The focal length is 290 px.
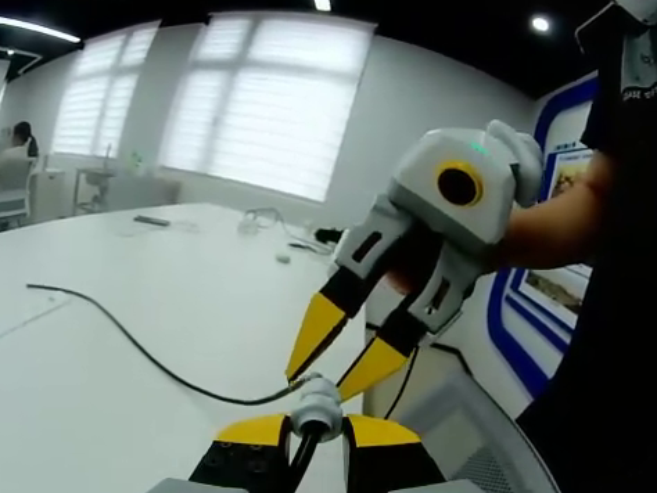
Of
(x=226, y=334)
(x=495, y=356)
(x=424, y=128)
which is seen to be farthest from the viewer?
(x=424, y=128)

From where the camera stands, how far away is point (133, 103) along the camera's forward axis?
2513mm

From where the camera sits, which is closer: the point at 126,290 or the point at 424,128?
the point at 126,290

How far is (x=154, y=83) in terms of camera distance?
244.9cm

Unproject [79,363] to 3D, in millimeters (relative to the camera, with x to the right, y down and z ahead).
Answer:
(-354, 153, 280)

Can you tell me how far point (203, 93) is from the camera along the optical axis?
7.851ft

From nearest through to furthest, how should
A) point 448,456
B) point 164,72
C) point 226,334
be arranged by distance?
1. point 448,456
2. point 226,334
3. point 164,72

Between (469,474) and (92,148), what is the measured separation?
13.929 ft

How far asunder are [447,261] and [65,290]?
2.191 ft

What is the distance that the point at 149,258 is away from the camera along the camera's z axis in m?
0.728

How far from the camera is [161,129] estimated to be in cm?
250.2

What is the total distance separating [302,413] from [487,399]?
24.5 cm

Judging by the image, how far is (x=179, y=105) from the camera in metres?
2.443

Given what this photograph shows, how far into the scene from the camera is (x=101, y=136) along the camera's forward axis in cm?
262.7

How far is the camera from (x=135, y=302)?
0.492 m

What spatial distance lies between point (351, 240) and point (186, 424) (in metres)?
0.295

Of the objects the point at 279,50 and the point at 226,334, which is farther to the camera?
the point at 279,50

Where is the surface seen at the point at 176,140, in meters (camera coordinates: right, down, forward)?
(-1.465, -1.091, 2.494)

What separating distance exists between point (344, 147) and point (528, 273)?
1672 millimetres

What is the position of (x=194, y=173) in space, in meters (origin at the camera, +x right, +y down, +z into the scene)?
(-1.234, -0.712, 2.498)

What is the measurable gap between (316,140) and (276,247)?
4.491ft

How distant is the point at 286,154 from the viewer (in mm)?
2370
